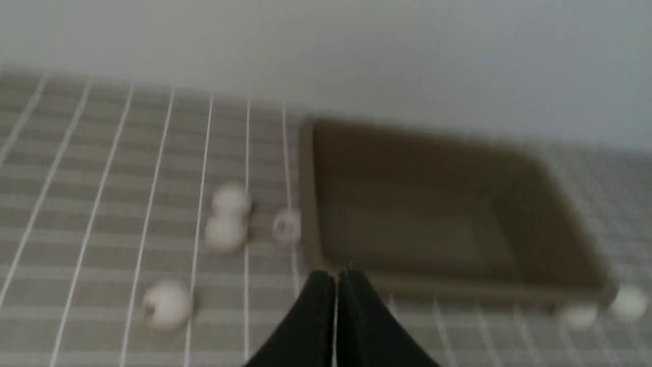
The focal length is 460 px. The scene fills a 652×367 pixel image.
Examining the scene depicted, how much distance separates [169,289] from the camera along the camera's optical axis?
384mm

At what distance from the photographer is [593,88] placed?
662mm

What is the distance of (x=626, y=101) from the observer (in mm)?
690

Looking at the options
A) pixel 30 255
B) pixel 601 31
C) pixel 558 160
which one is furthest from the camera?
pixel 558 160

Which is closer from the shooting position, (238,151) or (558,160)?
(238,151)

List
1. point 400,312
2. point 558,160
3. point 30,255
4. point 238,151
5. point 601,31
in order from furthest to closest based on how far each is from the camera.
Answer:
point 558,160, point 601,31, point 238,151, point 400,312, point 30,255

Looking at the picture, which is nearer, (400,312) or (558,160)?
(400,312)

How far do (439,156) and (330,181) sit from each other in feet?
0.419

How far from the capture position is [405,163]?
52.7 cm

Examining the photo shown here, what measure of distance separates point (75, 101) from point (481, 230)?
18.53 inches

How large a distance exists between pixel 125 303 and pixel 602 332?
0.474 m

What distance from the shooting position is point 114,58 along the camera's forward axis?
21.46 inches

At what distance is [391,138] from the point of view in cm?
49.8

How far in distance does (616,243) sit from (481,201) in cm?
18.8

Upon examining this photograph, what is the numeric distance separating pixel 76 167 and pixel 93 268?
113 mm

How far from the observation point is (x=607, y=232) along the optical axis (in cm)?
59.7

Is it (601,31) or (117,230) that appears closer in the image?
(117,230)

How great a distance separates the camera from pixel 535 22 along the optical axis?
564mm

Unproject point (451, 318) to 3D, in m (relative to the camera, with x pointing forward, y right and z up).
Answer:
(0.446, 0.119, -0.125)

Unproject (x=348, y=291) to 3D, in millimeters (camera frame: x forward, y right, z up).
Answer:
(101, 4, -23)

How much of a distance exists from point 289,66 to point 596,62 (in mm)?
415

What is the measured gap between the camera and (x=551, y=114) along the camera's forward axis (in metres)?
0.698

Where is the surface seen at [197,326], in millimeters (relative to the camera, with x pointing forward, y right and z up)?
(378, -107, -113)
